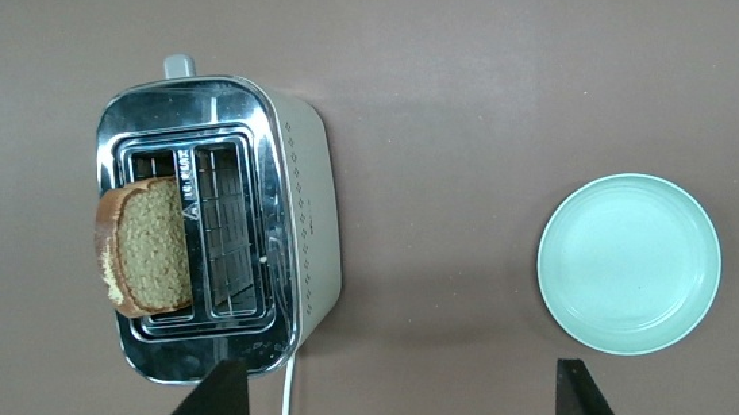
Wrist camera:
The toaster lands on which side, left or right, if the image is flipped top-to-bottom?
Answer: Left.
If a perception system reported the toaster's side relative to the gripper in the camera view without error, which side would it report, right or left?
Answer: Left.
